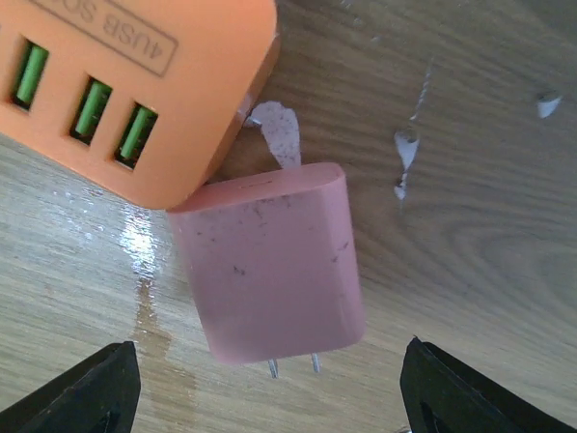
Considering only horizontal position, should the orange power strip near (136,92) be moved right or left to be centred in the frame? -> Right.
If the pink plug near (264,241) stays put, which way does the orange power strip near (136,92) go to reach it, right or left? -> Right.
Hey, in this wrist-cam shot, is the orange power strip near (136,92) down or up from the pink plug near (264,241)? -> Up.
